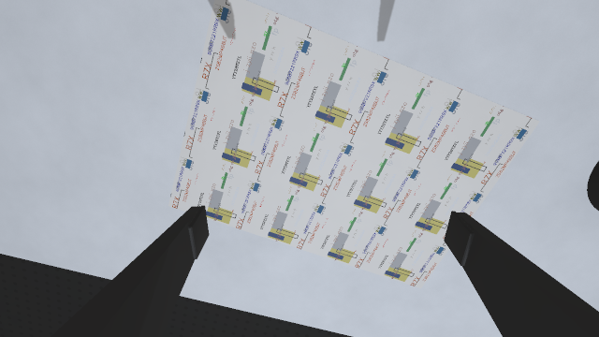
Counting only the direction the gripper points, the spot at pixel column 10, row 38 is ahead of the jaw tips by 0.160m.
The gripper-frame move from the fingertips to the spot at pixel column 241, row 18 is 0.062m to the left, 0.088m up and 0.158m forward.
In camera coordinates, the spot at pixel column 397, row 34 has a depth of 0.238m.
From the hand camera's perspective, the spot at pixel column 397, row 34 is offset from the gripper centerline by 0.076m up.
